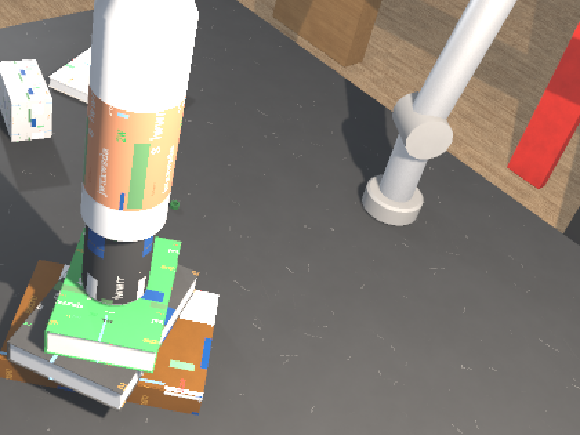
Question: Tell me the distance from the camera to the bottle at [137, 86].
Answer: approx. 657 mm

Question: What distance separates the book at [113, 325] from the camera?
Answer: approx. 834 mm

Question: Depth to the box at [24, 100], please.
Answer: approx. 1138 mm

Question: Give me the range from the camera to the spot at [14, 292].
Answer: approx. 965 mm

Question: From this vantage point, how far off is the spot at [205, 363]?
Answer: approx. 908 mm

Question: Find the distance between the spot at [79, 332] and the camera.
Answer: approx. 817 mm

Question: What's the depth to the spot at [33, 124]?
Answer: approx. 1172 mm

